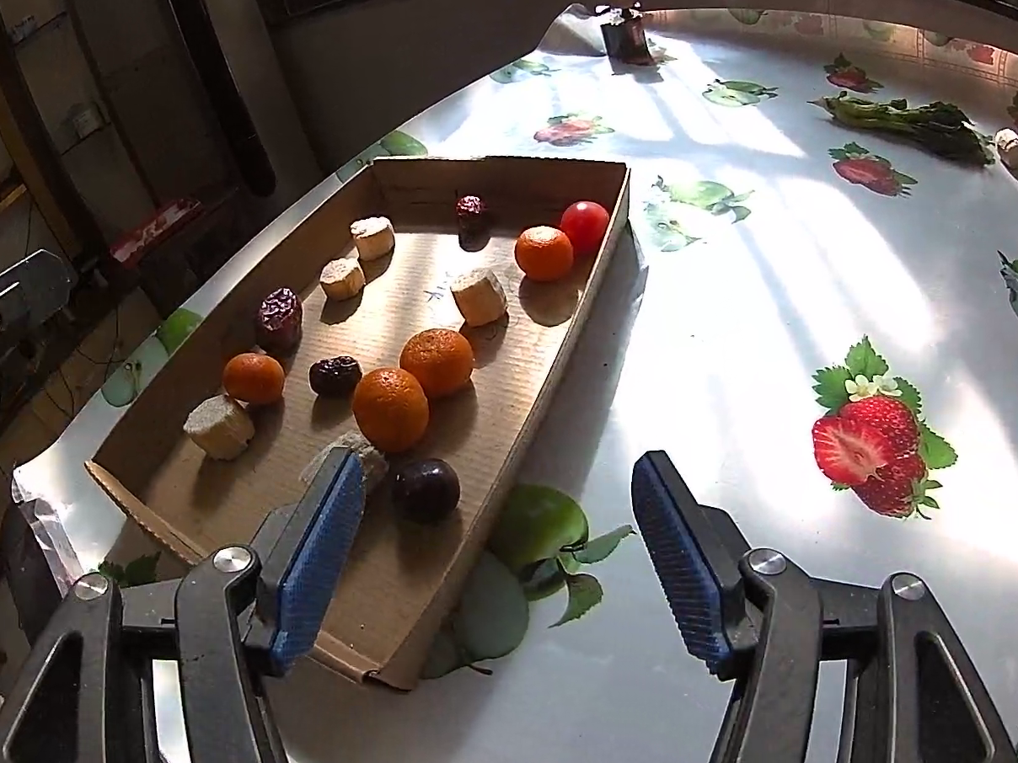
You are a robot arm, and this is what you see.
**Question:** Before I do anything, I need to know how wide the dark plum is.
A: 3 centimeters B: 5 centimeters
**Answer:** A: 3 centimeters

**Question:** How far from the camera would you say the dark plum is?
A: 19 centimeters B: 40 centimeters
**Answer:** A: 19 centimeters

